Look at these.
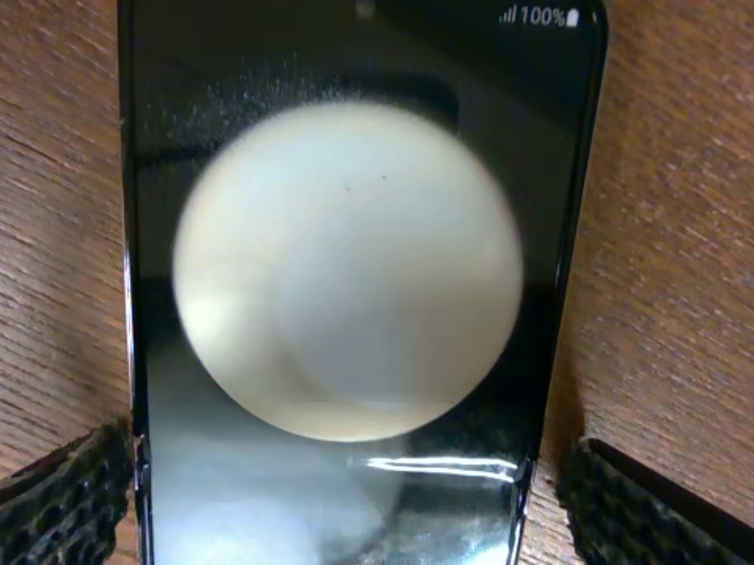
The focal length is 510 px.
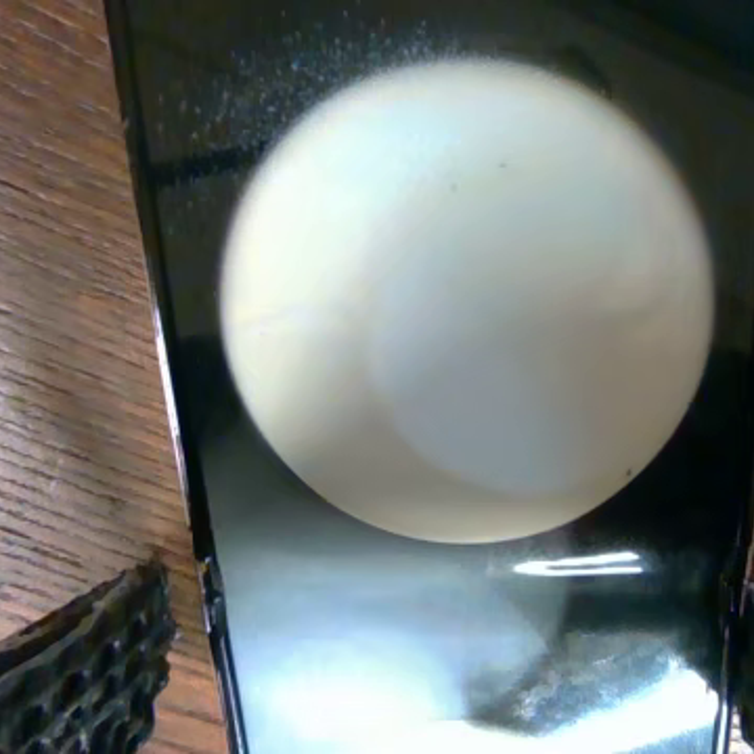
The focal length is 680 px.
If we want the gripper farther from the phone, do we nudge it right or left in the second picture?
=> left
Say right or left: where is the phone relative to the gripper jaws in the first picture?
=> left
